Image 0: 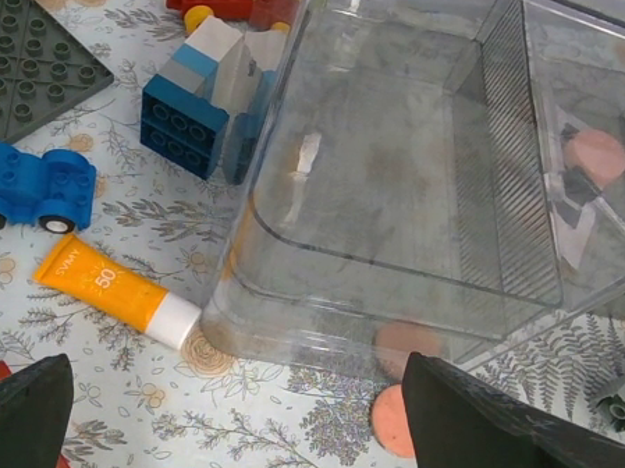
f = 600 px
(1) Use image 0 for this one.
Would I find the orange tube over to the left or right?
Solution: left
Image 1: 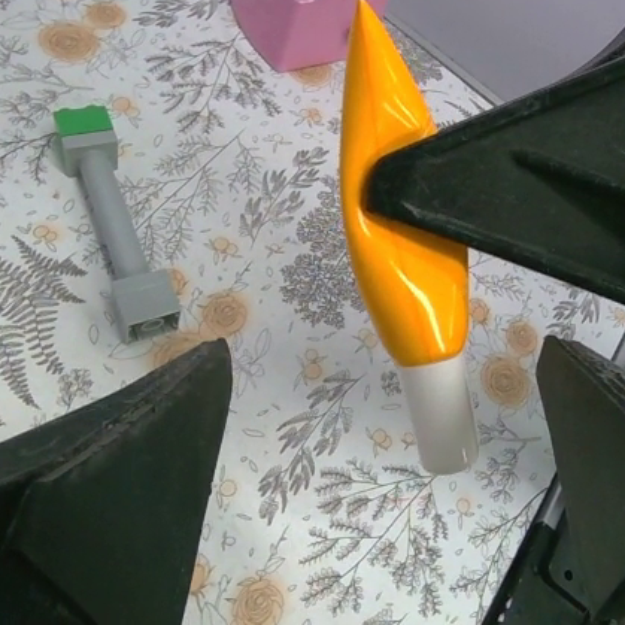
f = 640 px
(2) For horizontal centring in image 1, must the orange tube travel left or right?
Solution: left
